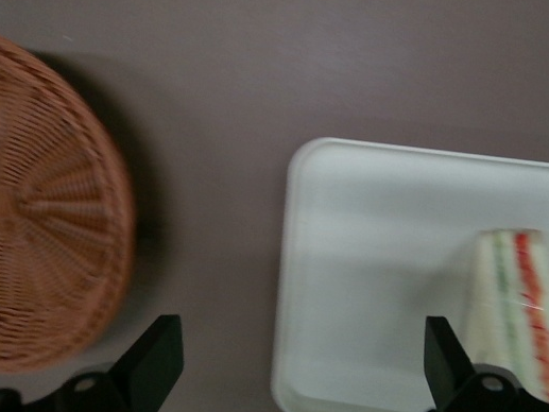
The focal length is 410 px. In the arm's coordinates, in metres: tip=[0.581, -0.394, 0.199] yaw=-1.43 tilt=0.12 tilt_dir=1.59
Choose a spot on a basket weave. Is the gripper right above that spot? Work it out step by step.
Basket weave: at (64, 210)
Where the gripper would land: (349, 216)
Gap right in the picture ~ -0.259 m
Gap up in the picture ~ 0.004 m
Picture right, in the arm's axes = (cos(yaw), sin(yaw)) = (cos(-1.43), sin(-1.43)) = (0.140, -0.990)
Picture up, in the arm's axes = (-sin(yaw), cos(yaw)) = (0.990, 0.140)
Move = gap right * picture right + gap up * picture up = -0.259 * (0.140, -0.990) + 0.004 * (0.990, 0.140) = (-0.032, 0.257) m
New position = tip + move = (0.581, -0.394) + (-0.032, 0.257) = (0.549, -0.137) m
Distance to move = sqrt((-0.032)**2 + 0.257**2) = 0.259 m
Lined up (within 0.02 m)? 0.259 >= 0.02, so no
